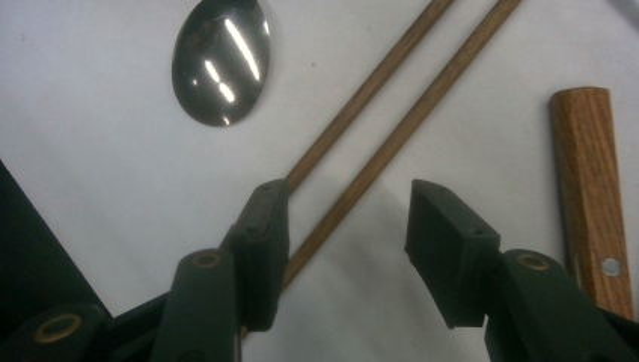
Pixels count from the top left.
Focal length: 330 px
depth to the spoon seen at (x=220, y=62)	127 mm
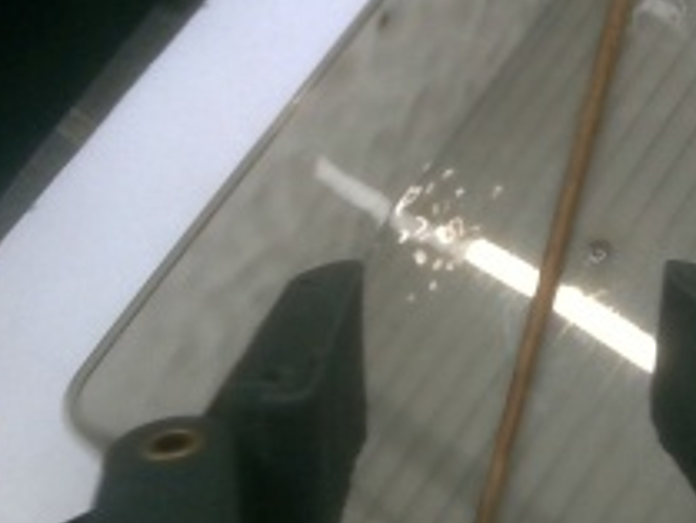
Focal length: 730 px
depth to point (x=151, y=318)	210 mm
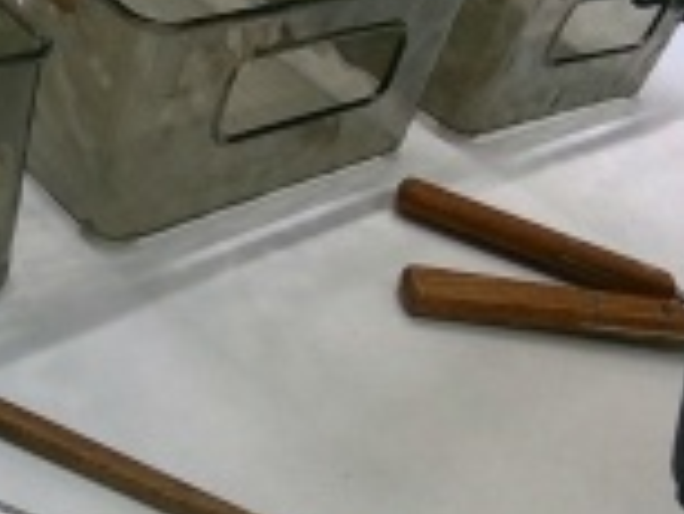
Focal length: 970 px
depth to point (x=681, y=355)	340 mm
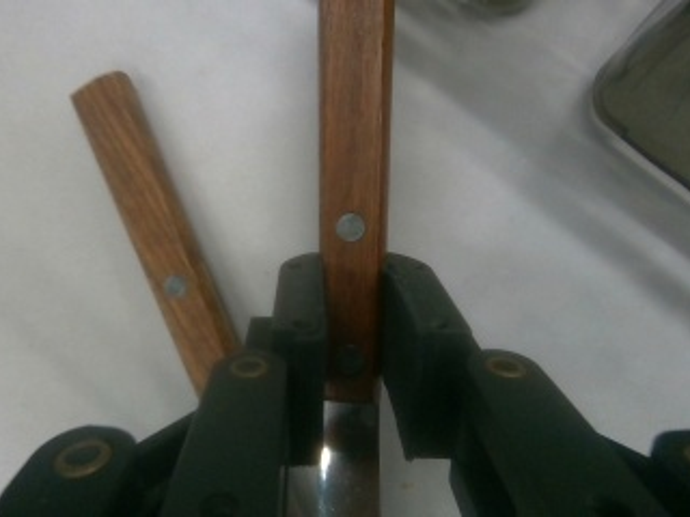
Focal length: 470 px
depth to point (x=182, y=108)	129 mm
